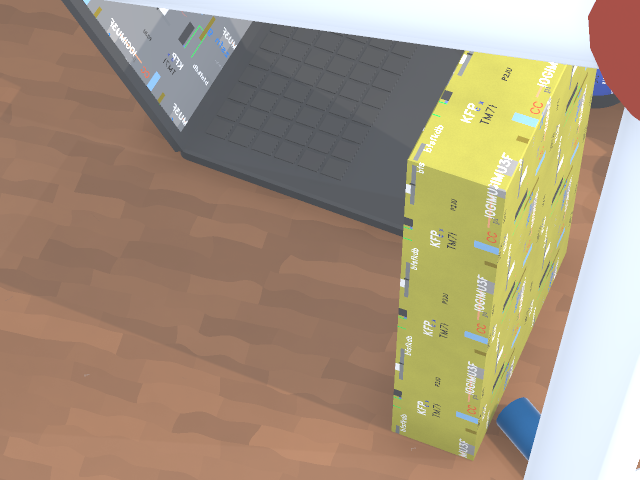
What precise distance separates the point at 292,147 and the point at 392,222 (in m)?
0.101

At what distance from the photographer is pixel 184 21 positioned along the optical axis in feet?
5.000

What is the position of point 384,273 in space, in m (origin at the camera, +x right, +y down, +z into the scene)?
(0.046, 0.024, 1.461)

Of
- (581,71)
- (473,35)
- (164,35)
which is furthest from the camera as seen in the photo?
(164,35)

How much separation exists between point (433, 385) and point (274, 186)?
0.826 feet

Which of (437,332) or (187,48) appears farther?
(187,48)

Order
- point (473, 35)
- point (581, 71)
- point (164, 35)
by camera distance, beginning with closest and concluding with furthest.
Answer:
point (473, 35)
point (581, 71)
point (164, 35)

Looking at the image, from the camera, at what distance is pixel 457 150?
1153 millimetres

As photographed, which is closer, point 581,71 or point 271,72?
point 581,71

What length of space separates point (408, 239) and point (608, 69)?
481 mm

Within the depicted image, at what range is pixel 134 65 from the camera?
4.858 feet

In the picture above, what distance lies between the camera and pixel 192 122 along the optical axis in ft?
5.004

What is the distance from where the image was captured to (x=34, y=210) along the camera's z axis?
1495 millimetres

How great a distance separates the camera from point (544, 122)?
1184 millimetres

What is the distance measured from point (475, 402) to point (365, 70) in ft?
1.152

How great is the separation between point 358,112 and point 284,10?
0.706 metres

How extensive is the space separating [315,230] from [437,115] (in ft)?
1.083

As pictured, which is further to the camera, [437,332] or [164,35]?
[164,35]

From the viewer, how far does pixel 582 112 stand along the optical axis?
1318 mm

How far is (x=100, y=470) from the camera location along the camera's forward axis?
136.1cm

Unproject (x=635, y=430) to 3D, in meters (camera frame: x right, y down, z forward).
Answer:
(0.144, 0.087, 0.924)

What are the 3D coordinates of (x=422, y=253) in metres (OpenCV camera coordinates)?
(0.061, 0.008, 1.211)

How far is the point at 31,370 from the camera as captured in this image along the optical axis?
1.409 m
